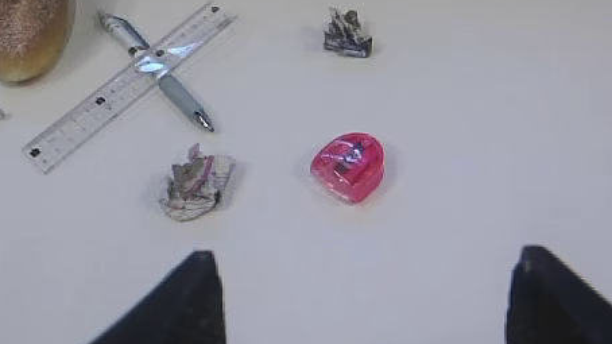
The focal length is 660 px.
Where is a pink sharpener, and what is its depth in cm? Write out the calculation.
Location: (349, 166)
Edge pixels: (329, 190), (376, 139)
Apparent size = sqrt((376 - 329)^2 + (190 - 139)^2) = 69 px
Actual size ≈ 4.2 cm
Distance from the camera = focal length * actual size / apparent size = 660 * 4.2 / 69 = 40.2 cm
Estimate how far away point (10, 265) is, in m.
0.367
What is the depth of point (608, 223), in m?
0.372
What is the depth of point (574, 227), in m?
0.371
